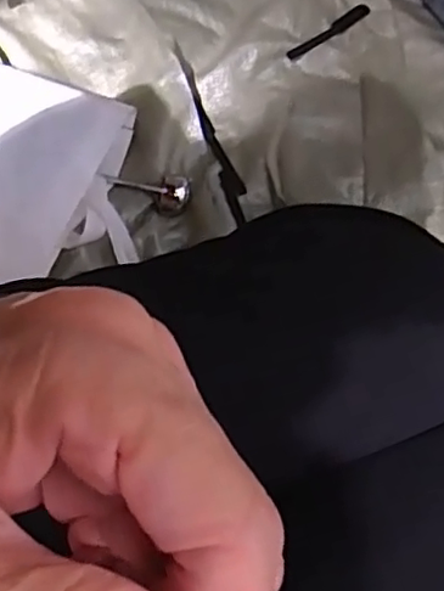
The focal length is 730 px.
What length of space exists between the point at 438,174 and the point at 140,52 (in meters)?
0.361

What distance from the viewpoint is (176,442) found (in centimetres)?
12.8

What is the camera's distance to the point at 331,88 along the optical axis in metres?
0.846

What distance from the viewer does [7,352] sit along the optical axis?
0.127 metres

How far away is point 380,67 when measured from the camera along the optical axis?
2.829 ft

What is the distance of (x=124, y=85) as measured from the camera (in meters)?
0.816

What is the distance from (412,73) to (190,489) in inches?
33.83

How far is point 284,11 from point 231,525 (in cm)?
80.9

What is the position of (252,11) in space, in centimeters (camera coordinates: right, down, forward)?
(3.5, -33.9, 86.2)

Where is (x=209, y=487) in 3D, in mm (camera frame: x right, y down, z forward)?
(-2, 33, 129)

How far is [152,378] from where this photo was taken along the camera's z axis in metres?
0.130

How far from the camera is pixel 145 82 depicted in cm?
80.2

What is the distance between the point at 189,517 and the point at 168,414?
0.71 inches

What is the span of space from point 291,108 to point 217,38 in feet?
0.407

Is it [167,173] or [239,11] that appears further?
[239,11]

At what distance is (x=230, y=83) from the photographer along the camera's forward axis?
0.835m

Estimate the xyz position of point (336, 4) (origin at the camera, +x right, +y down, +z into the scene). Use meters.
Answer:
(0.139, -0.357, 0.893)

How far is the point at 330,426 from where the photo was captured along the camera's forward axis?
31.3 cm

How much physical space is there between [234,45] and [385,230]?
560mm
